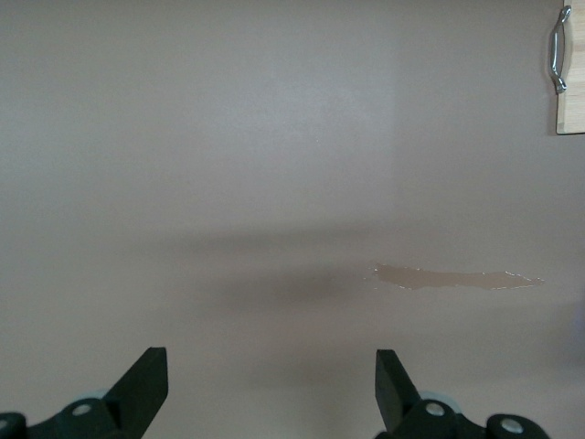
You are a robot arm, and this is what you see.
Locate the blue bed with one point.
The camera can't see the blue bed from here.

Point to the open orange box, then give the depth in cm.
I don't see any open orange box in this image.

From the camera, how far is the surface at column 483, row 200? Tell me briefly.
It's about 55.8 centimeters away.

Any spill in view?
yes

